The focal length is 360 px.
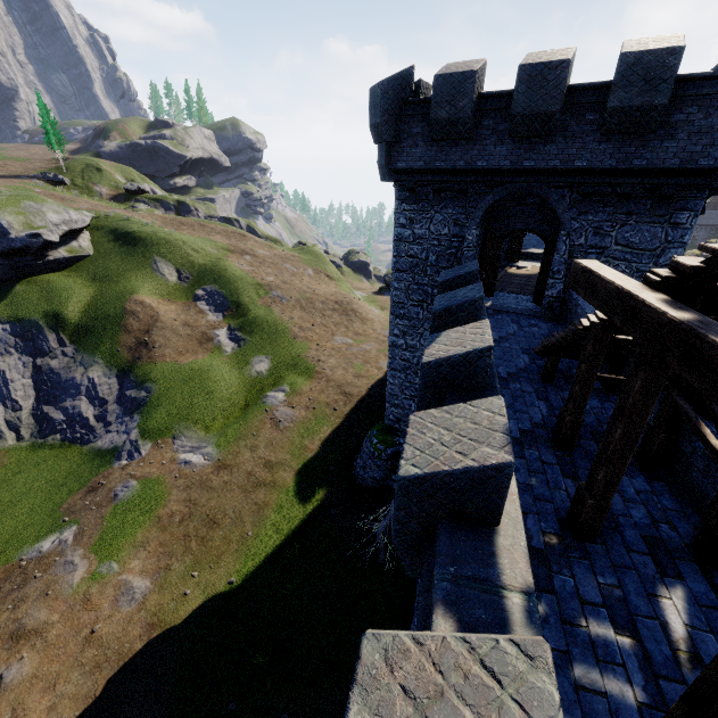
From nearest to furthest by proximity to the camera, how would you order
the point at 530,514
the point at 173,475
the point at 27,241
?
the point at 530,514 → the point at 173,475 → the point at 27,241

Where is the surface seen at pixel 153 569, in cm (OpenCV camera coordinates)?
(-942, 962, 1664)

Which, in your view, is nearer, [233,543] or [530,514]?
[530,514]

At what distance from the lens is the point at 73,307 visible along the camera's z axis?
33.9m

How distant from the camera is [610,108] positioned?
10.0 meters

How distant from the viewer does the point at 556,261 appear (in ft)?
41.8

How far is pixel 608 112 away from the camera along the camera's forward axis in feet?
33.1

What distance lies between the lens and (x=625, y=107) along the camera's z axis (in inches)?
389

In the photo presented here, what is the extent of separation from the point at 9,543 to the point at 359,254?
62.9 meters

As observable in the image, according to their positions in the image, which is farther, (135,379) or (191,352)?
(191,352)

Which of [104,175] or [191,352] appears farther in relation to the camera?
[104,175]

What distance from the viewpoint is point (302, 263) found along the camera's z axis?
4734cm

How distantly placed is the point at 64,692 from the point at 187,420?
15.3m

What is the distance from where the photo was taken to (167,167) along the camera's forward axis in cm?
7169

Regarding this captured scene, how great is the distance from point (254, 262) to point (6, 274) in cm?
2359

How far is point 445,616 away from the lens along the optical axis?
3398mm

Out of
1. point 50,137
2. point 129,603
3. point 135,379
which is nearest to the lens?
point 129,603

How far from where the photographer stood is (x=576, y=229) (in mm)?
12264

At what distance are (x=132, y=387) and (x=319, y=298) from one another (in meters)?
19.7

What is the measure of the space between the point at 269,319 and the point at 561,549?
33.4 metres

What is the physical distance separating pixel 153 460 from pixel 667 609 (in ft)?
83.7

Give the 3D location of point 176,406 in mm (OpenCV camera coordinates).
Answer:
(-13442, 3530, 26857)

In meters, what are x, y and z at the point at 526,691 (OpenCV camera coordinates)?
(0.99, 1.97, 2.17)
